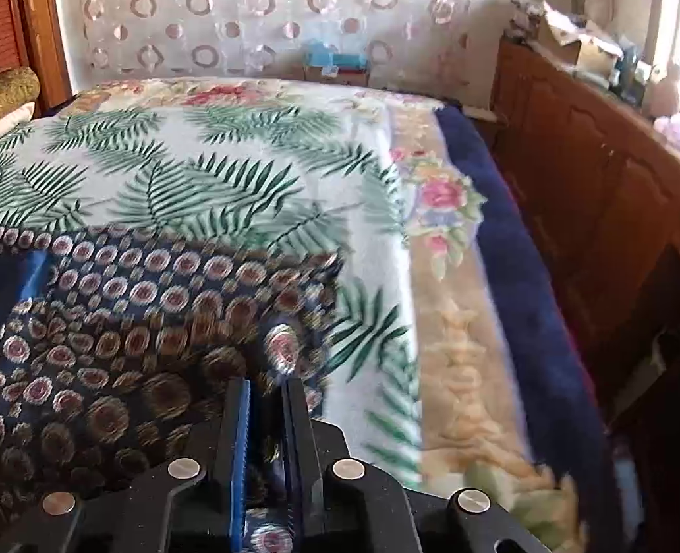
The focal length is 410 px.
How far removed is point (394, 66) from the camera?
1768mm

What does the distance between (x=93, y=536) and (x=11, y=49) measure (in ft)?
4.266

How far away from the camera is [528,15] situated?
4.726 feet

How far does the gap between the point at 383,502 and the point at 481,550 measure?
0.020 metres

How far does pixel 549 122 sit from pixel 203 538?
1.696 metres

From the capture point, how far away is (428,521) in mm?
68

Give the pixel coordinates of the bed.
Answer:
[215,167]

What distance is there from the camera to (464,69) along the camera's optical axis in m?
1.734

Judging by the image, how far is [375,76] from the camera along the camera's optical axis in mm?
1807

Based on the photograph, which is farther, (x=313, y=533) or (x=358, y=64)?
(x=358, y=64)

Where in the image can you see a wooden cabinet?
(596, 154)

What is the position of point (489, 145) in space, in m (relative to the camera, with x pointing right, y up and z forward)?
(0.743, 0.627, 1.894)

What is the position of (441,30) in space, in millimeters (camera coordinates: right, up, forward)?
(502, 1093, 1629)

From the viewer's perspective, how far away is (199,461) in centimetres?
7.5

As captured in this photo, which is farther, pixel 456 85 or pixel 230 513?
pixel 456 85

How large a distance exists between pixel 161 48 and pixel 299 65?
69.8 cm

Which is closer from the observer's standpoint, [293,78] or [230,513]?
[230,513]

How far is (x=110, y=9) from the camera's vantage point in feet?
5.141

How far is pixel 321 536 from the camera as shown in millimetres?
64
